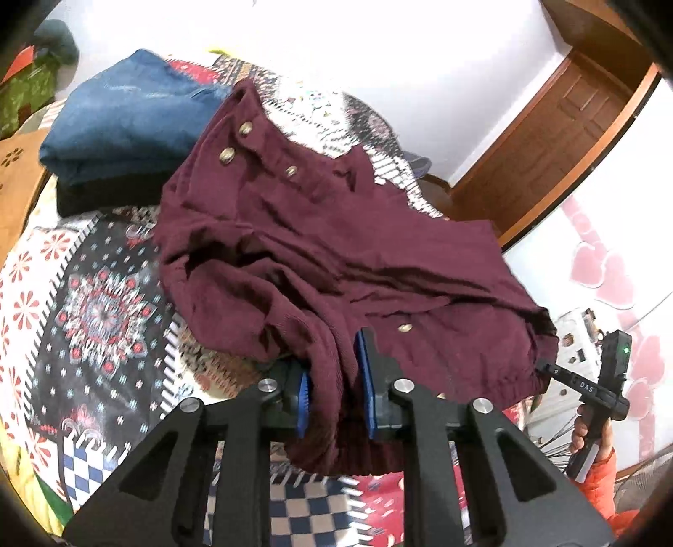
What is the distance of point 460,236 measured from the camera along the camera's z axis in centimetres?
42.5

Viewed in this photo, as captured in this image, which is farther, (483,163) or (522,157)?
(483,163)

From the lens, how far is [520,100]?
1.37m

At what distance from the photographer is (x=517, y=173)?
5.078 feet

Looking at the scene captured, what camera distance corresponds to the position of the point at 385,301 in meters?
0.29

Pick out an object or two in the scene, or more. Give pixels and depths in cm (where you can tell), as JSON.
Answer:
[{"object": "large maroon corduroy jacket", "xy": [328, 253], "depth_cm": 28.7}, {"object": "patterned quilt", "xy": [97, 303]}, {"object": "wooden door", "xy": [547, 139]}]

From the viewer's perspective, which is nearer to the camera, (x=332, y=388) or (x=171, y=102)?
(x=332, y=388)

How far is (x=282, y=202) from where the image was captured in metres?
0.27

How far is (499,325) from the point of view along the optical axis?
0.915ft

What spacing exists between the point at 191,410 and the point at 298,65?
149.0cm

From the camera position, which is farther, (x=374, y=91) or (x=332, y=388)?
(x=374, y=91)

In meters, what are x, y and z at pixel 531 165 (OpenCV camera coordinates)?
(1.473, -0.805, 1.428)

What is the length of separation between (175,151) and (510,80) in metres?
2.26

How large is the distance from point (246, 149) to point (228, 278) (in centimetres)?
13.8

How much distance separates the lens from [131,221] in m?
0.22

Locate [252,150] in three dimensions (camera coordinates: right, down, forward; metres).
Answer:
(-0.082, -0.116, 0.221)

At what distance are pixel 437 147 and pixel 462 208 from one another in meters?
0.58

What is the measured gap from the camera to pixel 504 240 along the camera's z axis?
1.14 m
